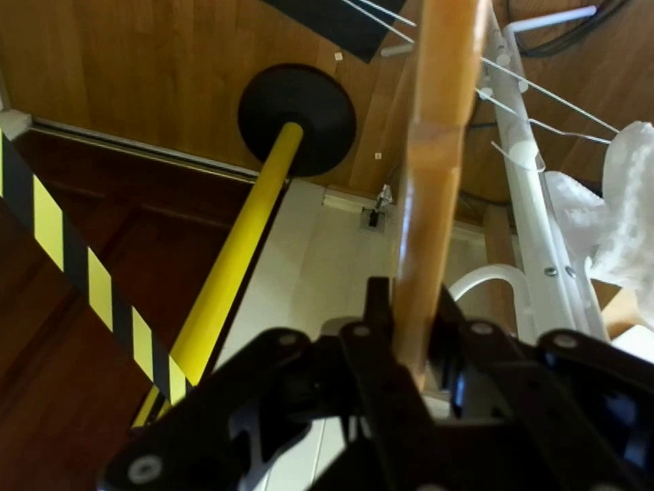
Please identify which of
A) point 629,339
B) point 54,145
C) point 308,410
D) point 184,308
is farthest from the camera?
point 54,145

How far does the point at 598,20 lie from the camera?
117.2 cm

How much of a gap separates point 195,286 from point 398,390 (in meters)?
1.226

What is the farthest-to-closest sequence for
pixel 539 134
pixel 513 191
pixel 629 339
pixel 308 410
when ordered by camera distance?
pixel 539 134, pixel 629 339, pixel 513 191, pixel 308 410

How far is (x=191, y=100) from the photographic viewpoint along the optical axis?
147.0 cm

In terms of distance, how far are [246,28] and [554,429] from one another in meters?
1.384

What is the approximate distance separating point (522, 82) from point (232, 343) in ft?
2.509

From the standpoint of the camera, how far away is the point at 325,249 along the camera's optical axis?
140.0 cm

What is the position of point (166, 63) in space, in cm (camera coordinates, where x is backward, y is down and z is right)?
(-140.8, -51.6, -45.4)

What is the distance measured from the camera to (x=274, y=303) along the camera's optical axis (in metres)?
1.214

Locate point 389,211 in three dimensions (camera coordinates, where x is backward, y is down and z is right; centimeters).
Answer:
(-155.0, -10.6, 19.1)

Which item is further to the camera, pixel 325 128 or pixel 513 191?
pixel 325 128

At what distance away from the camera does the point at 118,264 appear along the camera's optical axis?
1.271 meters

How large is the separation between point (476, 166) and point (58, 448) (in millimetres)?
1235

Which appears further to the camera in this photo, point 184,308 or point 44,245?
point 184,308

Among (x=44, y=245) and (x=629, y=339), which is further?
(x=629, y=339)

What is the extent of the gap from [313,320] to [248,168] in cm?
62.9

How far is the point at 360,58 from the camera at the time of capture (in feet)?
4.287

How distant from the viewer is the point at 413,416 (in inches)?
3.51

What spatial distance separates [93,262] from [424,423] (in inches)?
21.91

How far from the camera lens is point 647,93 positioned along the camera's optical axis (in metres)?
1.260

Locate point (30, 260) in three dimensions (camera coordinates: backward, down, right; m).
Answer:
(-1.226, 0.036, -0.738)

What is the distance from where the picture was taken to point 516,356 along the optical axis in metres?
0.116
